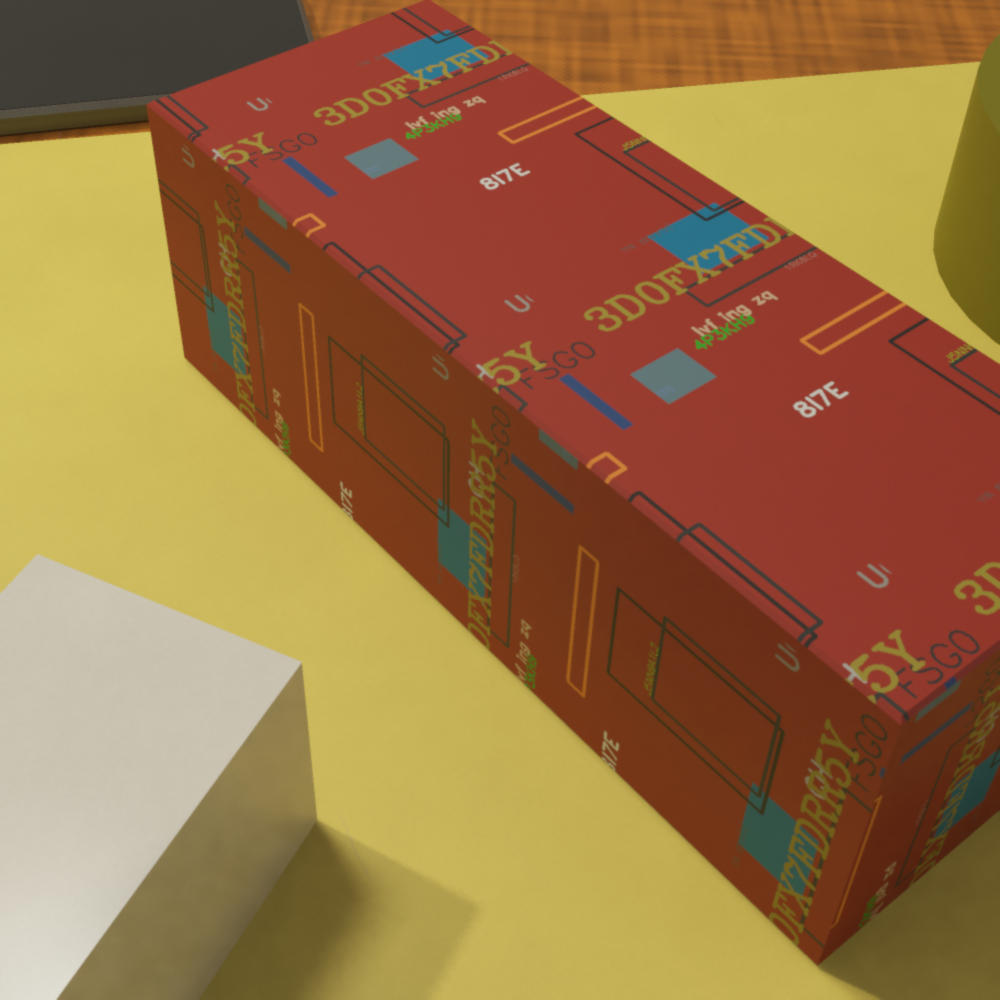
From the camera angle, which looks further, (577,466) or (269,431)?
(269,431)

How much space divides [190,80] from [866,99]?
19.7cm

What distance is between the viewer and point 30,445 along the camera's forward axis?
352mm

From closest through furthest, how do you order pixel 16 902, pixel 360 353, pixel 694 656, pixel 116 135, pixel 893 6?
pixel 16 902 → pixel 694 656 → pixel 360 353 → pixel 116 135 → pixel 893 6

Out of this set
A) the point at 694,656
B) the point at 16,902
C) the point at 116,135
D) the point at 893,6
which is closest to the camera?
the point at 16,902

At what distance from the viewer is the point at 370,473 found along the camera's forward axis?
0.320 metres

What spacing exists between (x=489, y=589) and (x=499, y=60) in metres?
0.118

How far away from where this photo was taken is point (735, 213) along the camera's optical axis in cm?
30.3

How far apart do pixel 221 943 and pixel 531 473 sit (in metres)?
0.094

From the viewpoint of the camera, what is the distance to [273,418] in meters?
0.347

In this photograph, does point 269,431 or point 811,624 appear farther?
point 269,431

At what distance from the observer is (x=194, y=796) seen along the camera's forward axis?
23.5 cm

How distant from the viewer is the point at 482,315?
0.914 feet

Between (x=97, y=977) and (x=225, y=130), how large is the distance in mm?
171

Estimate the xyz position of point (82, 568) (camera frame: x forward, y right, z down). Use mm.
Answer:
(327, -87, 14)

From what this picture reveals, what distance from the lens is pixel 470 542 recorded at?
0.299 meters

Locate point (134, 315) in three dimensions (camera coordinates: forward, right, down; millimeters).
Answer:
(385, -89, -45)

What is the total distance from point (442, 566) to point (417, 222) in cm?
6.8

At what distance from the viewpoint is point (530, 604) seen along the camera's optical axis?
29.1cm

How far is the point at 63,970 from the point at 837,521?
0.131 m

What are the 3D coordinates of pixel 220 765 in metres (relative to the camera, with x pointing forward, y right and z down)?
(0.239, -0.042, 0.040)

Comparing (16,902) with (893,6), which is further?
(893,6)

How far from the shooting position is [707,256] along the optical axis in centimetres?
29.3
